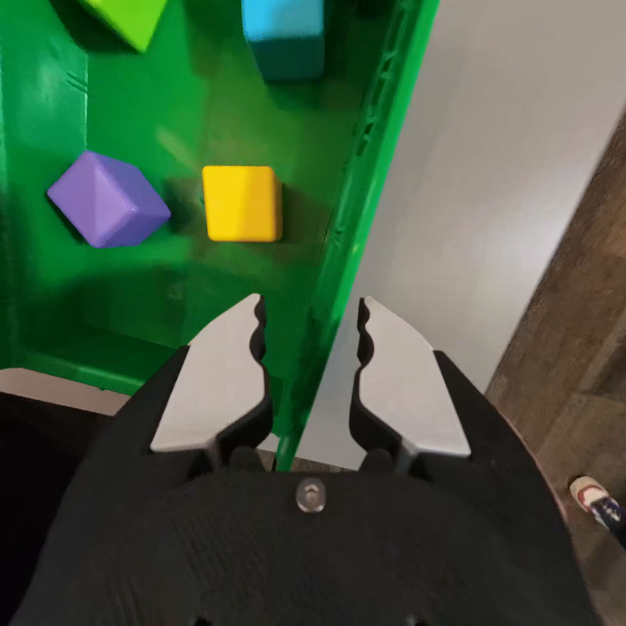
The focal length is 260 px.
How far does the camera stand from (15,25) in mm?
138

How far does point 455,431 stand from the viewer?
0.219 feet

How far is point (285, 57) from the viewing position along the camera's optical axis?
14.9cm

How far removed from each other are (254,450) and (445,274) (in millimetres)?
195

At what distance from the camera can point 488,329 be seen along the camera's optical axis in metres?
0.21

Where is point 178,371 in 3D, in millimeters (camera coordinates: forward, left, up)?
(82, 42, -18)

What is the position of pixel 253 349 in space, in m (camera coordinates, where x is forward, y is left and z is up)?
(0.094, 0.022, -0.013)

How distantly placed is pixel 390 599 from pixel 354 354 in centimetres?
19.0

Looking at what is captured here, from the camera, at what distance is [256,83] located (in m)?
0.17

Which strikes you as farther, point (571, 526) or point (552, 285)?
point (571, 526)

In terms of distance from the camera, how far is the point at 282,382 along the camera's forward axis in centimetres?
23.0

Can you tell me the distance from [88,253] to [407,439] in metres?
0.26

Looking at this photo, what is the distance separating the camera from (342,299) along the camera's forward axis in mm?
112

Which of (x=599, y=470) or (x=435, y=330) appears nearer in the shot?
(x=435, y=330)

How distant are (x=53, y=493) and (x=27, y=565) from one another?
0.223ft

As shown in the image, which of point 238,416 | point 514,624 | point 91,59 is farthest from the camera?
point 91,59

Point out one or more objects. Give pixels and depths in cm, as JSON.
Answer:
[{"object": "bin", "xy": [142, 111], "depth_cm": 18.1}, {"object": "shoe", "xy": [594, 497], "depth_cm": 105.8}, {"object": "blue cube", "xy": [284, 37], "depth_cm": 13.5}, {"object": "yellow cube", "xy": [242, 203], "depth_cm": 15.4}, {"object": "purple cube", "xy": [108, 200], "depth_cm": 15.7}, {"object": "light green cube", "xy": [128, 20], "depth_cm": 15.0}]

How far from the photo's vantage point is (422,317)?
0.705ft
